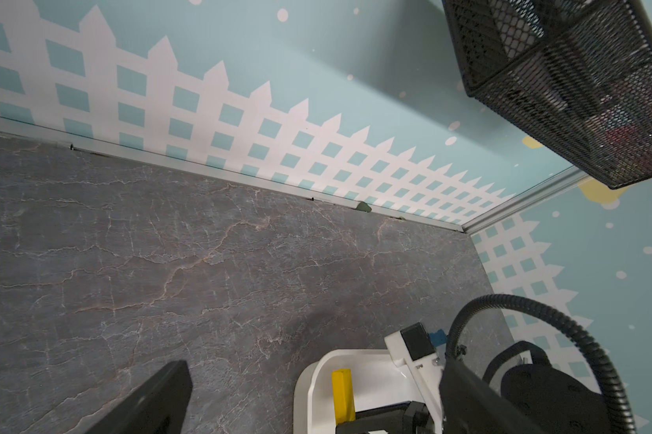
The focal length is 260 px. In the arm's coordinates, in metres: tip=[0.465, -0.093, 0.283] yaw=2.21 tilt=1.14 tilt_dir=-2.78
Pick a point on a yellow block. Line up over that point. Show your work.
Yellow block: pixel (342, 375)
Spot straight below the gripper: (186, 404)
Offset right in the picture ≈ 0.157 m
Offset up in the picture ≈ 0.027 m
Picture right, in the arm's axes = (cos(yaw), sin(yaw)) = (cos(2.21), sin(2.21)) = (-0.597, 0.803)
Picture up, in the arm's axes = (-sin(yaw), cos(yaw)) = (-0.803, -0.597)
Move = offset right · picture right + offset up · picture up = 0.157 · (-0.597, 0.803) + 0.027 · (-0.803, -0.597) = (-0.115, 0.110) m
Goal = tip + move = (0.465, -0.093) + (-0.115, 0.110) = (0.350, 0.017) m
Distance to move = √((-0.115)² + 0.110²) = 0.159 m
Lined up before moving (within 0.02 m)? 0.159 ≥ 0.02, so no
